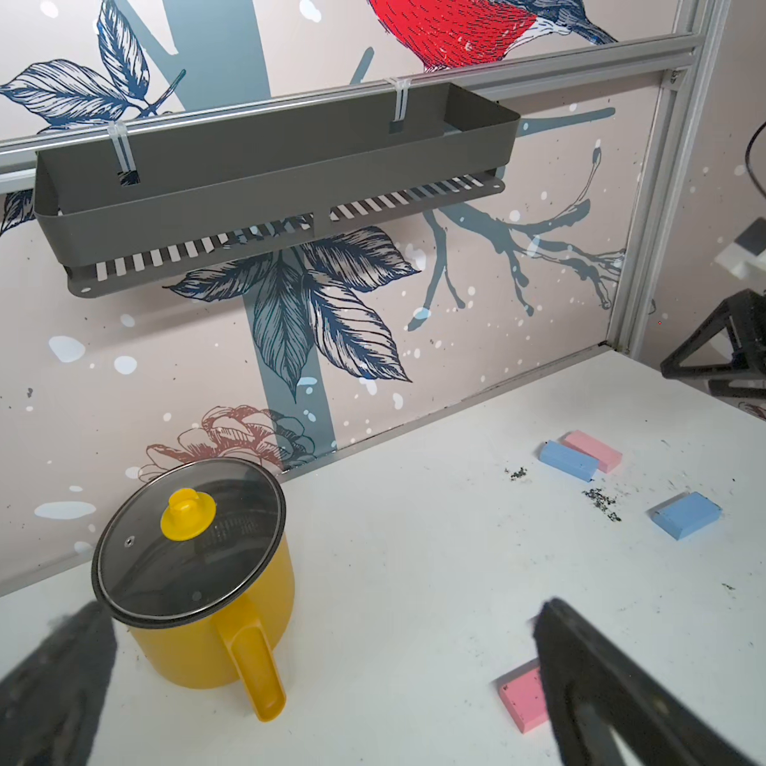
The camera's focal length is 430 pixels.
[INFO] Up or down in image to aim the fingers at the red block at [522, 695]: down
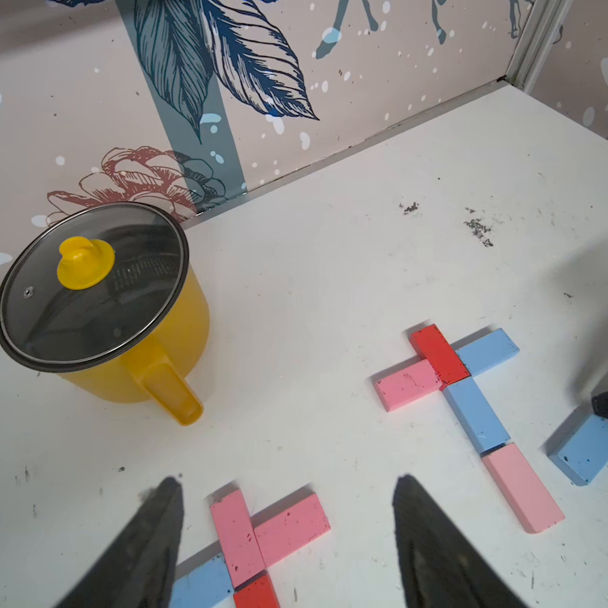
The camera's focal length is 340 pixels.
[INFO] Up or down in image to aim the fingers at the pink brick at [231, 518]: down
